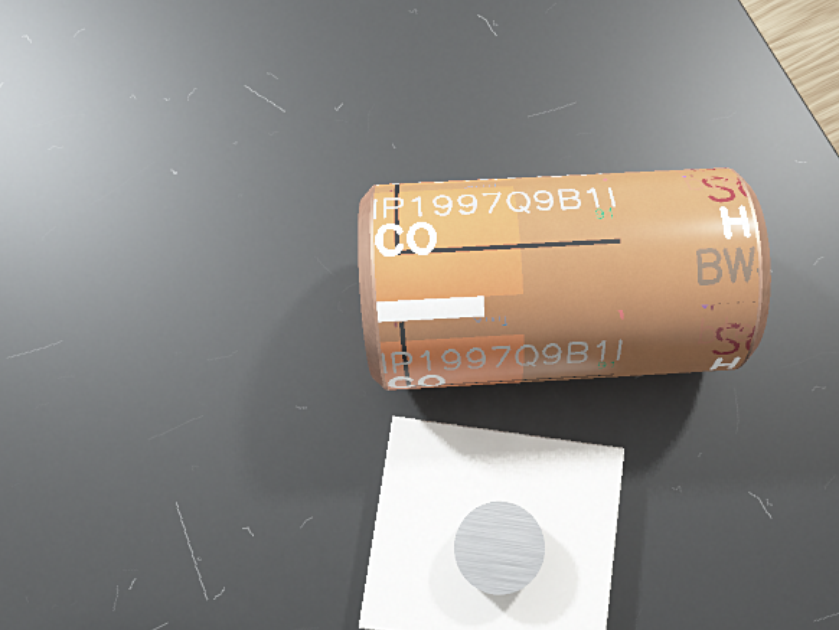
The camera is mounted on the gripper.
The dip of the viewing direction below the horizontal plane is 75°.
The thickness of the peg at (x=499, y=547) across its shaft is 29 mm.
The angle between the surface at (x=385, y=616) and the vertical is 90°.
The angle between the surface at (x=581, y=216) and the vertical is 73°.
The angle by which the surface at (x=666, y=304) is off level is 33°.
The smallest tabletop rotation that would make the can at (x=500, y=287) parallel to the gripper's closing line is 5°.
